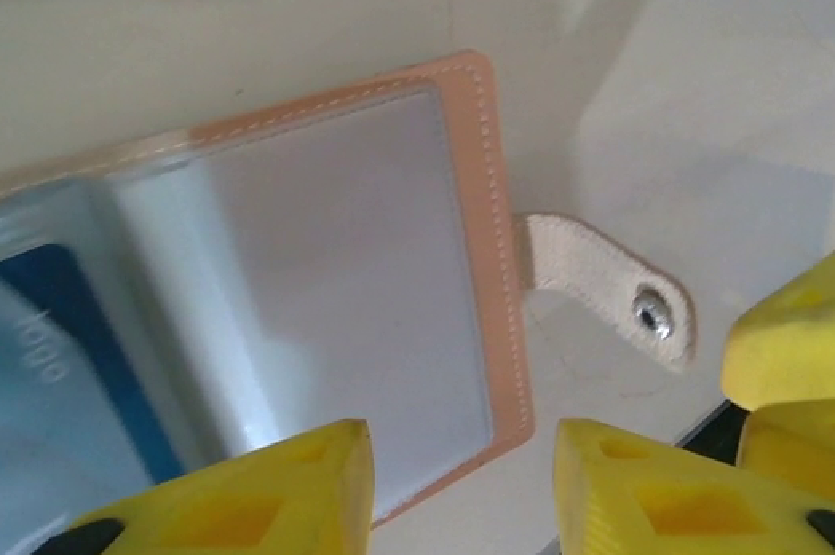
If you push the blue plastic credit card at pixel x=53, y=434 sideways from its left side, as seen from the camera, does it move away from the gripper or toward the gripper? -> toward the gripper
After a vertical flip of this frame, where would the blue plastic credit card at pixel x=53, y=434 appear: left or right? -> left
